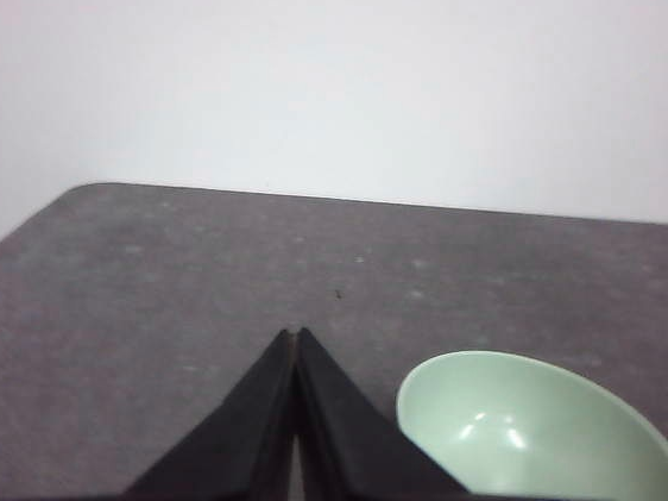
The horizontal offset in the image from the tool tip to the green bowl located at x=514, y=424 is five inches to the right.
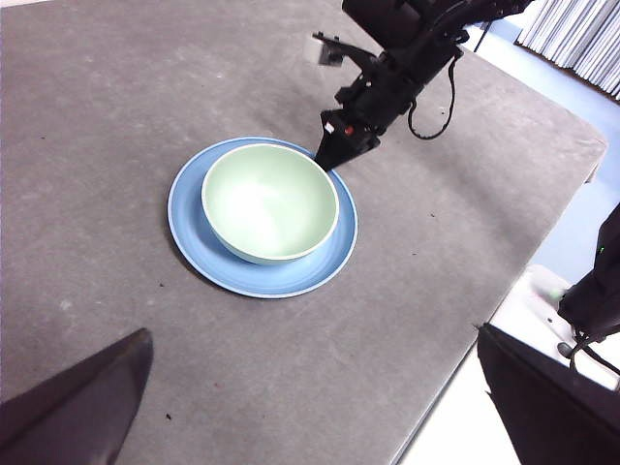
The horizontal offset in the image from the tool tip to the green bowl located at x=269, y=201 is two inches to the left.
